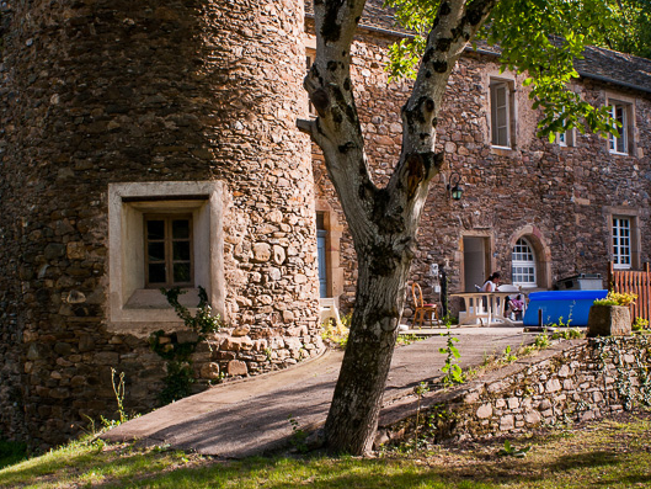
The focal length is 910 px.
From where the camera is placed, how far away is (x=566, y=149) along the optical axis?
21.1 metres

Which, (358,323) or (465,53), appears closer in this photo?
(358,323)

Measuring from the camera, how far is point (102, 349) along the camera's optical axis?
36.4ft

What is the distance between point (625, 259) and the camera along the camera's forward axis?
905 inches

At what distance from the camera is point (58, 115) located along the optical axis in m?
11.2

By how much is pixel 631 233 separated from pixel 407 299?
8.80 metres

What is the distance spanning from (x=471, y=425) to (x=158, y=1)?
620cm

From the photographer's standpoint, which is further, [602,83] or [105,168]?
[602,83]

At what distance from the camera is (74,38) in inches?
437

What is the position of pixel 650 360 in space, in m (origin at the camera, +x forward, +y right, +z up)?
(11.93, 4.20, -1.48)

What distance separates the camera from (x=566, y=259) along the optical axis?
827 inches

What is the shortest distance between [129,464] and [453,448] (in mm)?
2965

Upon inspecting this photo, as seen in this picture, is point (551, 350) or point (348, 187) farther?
point (551, 350)

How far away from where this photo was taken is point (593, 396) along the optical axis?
11.0 metres

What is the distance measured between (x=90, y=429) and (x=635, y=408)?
6.63 metres

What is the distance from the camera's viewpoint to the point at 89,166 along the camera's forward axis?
11.0 meters

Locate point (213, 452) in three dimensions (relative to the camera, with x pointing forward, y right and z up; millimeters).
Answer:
(8346, -1000, -1843)

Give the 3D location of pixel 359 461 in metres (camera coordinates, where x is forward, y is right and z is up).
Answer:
(7.87, 0.29, -1.81)

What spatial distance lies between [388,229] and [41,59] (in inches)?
238

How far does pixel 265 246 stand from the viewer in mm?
11488

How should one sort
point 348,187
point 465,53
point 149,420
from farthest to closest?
point 465,53
point 149,420
point 348,187

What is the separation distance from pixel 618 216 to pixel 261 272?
14.0 metres

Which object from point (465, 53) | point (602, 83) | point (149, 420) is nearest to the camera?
point (149, 420)
